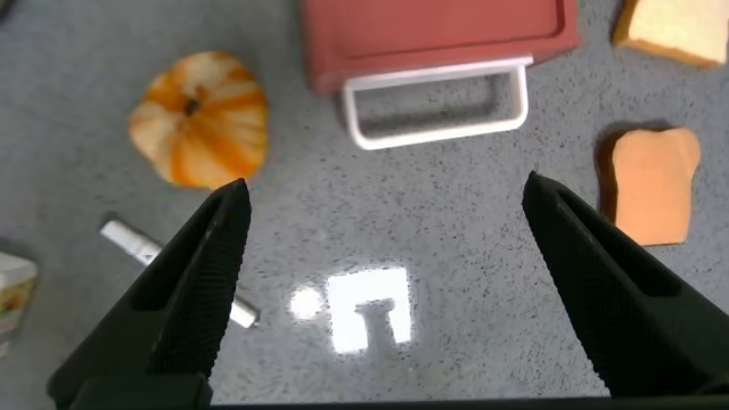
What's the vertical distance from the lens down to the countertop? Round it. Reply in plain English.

The camera is 0.33 m above the countertop.

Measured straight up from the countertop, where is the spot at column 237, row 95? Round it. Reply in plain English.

Relative to the countertop, the height of the spot at column 237, row 95 is 0.04 m.

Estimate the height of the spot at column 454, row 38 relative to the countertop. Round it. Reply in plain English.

The spot at column 454, row 38 is 0.08 m above the countertop.

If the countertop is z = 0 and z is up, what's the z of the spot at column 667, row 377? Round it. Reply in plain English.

Relative to the countertop, the height of the spot at column 667, row 377 is 0.28 m.

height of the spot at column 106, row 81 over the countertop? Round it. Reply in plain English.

The spot at column 106, row 81 is 0.00 m above the countertop.

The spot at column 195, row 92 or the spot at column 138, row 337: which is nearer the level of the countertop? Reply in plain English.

The one that's lower is the spot at column 195, row 92.

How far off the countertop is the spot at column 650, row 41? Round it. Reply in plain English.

Measured up from the countertop, the spot at column 650, row 41 is at 0.02 m.

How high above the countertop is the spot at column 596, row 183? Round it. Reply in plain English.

The spot at column 596, row 183 is 0.00 m above the countertop.

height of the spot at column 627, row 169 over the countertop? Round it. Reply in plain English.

Measured up from the countertop, the spot at column 627, row 169 is at 0.02 m.

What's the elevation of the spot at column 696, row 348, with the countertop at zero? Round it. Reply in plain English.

Measured up from the countertop, the spot at column 696, row 348 is at 0.28 m.

